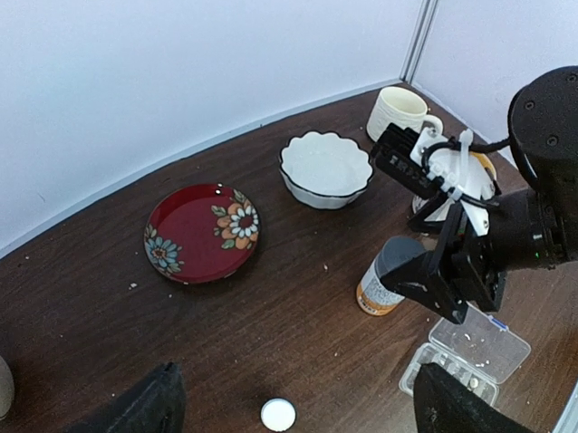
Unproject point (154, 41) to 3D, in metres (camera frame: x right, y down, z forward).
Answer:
(-0.187, -0.243, 0.349)

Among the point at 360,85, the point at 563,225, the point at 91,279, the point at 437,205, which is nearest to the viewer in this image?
the point at 563,225

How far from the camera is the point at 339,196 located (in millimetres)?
402

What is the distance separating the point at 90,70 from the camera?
12.49 inches

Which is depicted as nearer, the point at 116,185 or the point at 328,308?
the point at 328,308

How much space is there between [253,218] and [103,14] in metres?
0.342

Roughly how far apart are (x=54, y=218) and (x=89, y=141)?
0.148m

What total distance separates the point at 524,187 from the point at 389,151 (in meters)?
0.542

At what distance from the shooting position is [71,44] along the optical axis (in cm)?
27.7

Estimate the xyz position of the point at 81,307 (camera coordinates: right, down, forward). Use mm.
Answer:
(-275, 117, 328)

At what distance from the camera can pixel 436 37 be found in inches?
24.56

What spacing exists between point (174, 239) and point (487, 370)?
1.444 ft

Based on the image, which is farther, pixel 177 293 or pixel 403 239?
pixel 177 293

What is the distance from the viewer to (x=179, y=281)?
34.3cm

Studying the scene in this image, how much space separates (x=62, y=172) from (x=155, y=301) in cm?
26.0

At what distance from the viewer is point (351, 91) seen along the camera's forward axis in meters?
0.658

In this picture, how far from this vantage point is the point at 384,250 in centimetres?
28.1

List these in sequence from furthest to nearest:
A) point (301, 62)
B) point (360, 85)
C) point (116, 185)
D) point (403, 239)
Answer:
point (360, 85)
point (301, 62)
point (116, 185)
point (403, 239)

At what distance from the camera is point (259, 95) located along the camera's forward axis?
1.753ft

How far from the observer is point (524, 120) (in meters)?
0.109

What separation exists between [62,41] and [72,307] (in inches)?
13.55

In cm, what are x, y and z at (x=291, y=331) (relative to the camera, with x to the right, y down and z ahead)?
(0.2, 13.2, 33.6)

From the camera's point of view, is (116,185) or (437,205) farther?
(116,185)
